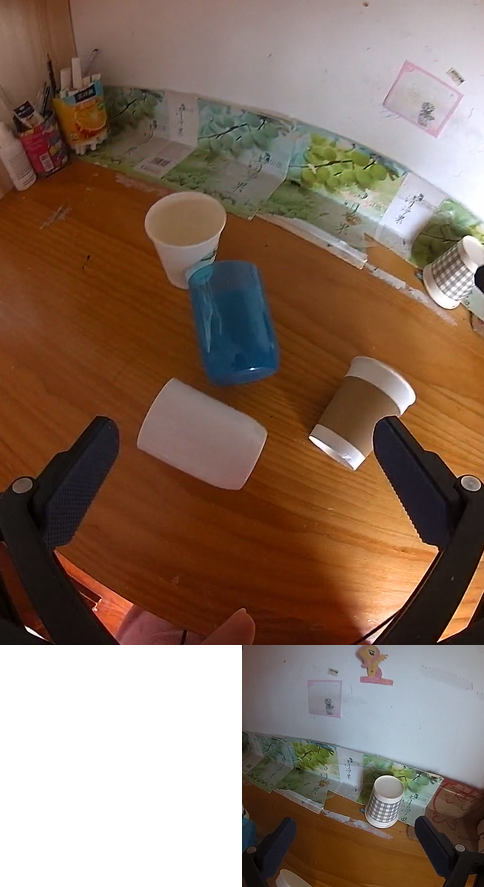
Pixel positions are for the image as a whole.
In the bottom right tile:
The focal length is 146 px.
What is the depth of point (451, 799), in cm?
25.3
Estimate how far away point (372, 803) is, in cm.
25.0
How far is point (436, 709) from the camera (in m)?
0.168
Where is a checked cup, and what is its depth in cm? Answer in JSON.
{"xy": [384, 801], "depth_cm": 22.5}
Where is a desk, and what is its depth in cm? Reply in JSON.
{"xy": [354, 869], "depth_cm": 21.1}
